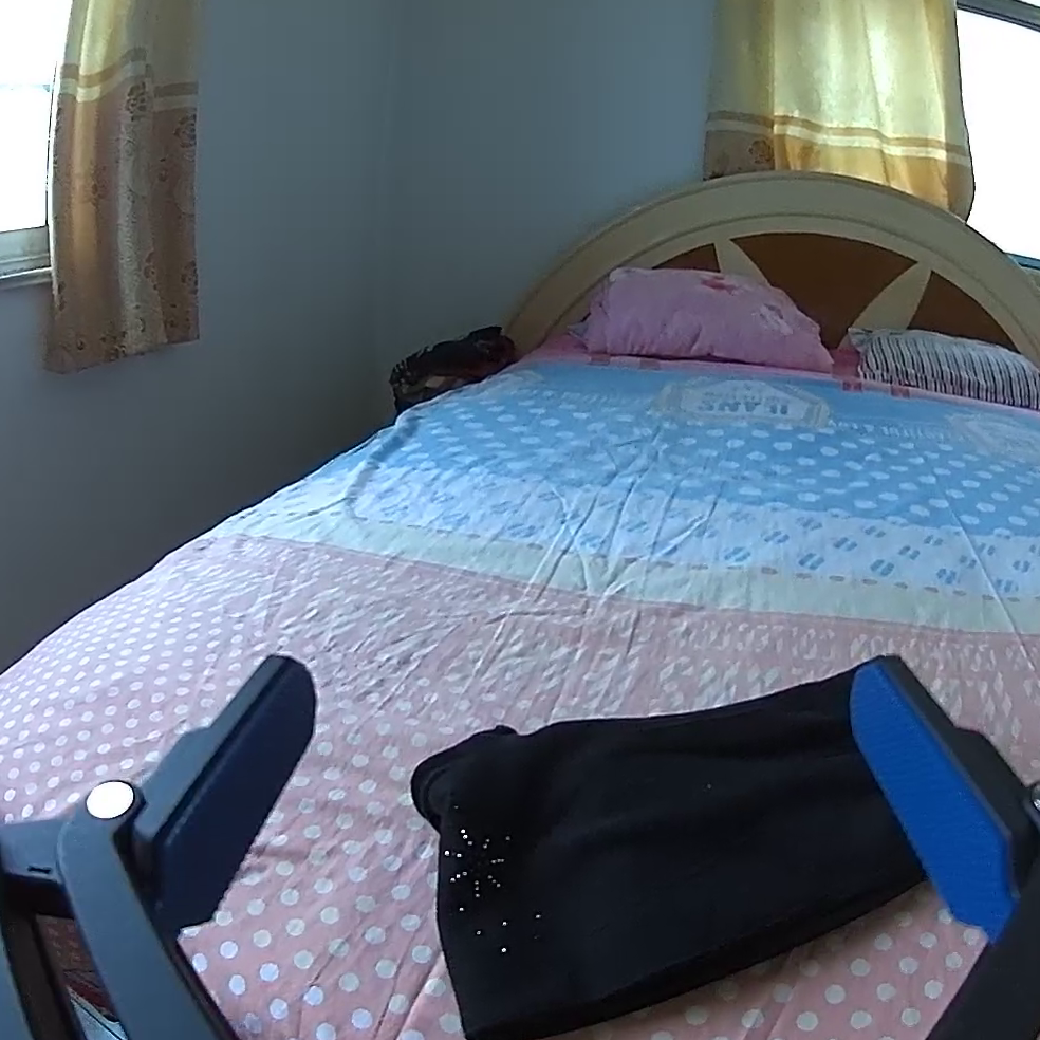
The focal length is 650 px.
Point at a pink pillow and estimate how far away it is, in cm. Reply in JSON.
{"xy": [678, 315], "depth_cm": 149.9}
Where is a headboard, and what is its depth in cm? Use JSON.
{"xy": [859, 253], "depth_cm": 171.6}
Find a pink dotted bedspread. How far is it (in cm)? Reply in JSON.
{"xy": [430, 630], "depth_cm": 47.5}
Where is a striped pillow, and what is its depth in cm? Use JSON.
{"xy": [935, 363], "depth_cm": 148.6}
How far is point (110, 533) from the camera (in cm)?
110.0
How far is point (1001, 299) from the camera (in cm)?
162.7
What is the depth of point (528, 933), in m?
0.224
